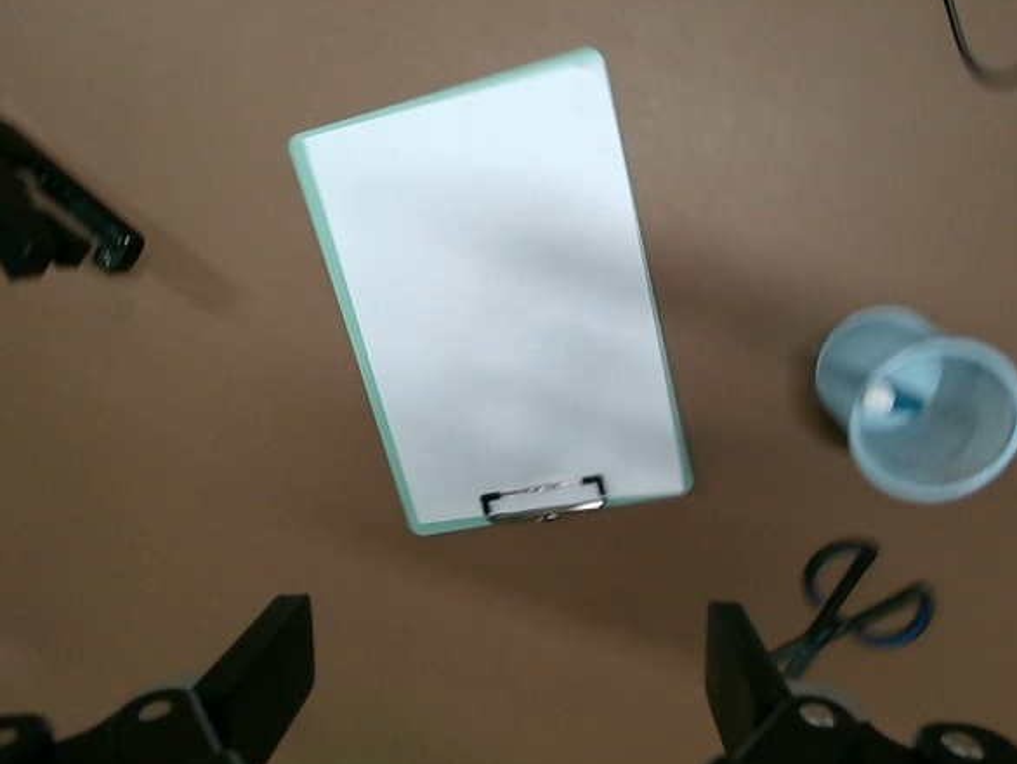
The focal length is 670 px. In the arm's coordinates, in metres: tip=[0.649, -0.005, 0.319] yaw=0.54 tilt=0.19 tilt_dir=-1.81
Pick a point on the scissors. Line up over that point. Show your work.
Scissors: pixel (830, 625)
Spot straight below the gripper: (599, 344)
Error right in the image ~ 0.174 m
Error up in the image ~ -0.214 m
Image right, in the arm's axes = (cos(yaw), sin(yaw)) = (cos(0.54), sin(0.54)) = (0.858, 0.514)
Image up, in the arm's axes = (-sin(yaw), cos(yaw)) = (-0.514, 0.858)
Move = error right * image right + error up * image up = 0.174 * (0.858, 0.514) + (-0.214) * (-0.514, 0.858) = (0.259, -0.094) m
Target = tip + move = (0.649, -0.005) + (0.259, -0.094) = (0.908, -0.099) m
Length of the move = sqrt(0.259**2 + (-0.094)**2) = 0.276 m
Lined up to begin with (within 0.02 m)? 0.276 >= 0.02, so no
